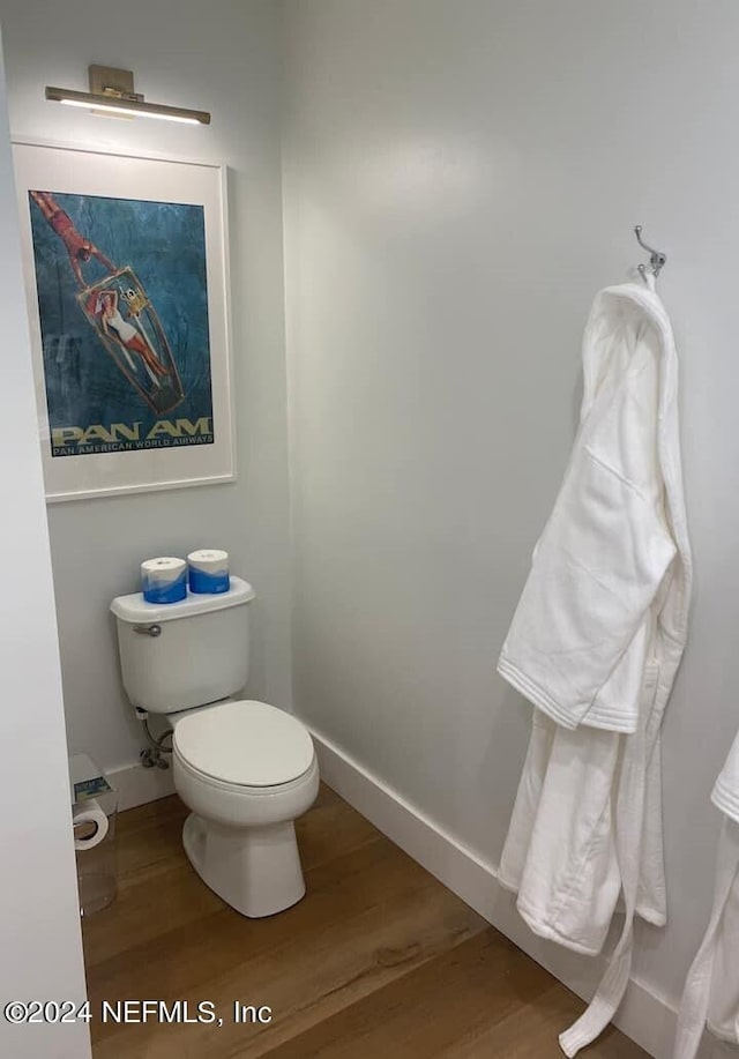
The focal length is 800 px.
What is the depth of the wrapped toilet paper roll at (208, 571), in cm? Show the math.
Edge pixels: (207, 549), (207, 594)
Actual span ≈ 13.9 cm
Span in pixels = 594 - 549 = 45 px
Depth = focal length · actual span / span in pixels = 800 · 13.9 / 45 = 247.1 cm
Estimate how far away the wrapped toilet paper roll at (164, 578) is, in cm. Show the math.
Edge pixels: (164, 556), (164, 605)
Actual span ≈ 14.1 cm
Span in pixels = 605 - 556 = 49 px
Depth = focal length · actual span / span in pixels = 800 · 14.1 / 49 = 230.2 cm
